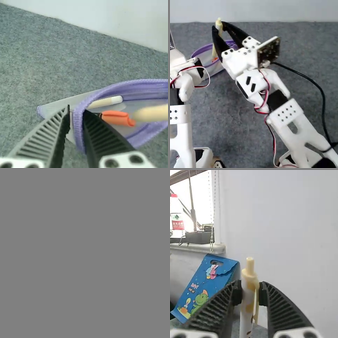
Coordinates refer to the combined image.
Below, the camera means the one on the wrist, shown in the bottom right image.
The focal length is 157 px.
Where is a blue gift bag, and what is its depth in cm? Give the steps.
Location: (205, 289)
Endpoints: (176, 304), (231, 259)
Apparent span = √((231 - 176)² + (304 - 259)²) = 71 px
Actual span ≈ 27.5 cm
Depth = focal length · actual span / apparent span = 157 · 27.5 / 71 = 60.8 cm
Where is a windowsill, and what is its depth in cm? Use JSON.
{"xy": [191, 246], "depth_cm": 69.7}
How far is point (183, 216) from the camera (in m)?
0.87
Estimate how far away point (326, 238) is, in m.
0.40
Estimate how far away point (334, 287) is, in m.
0.40
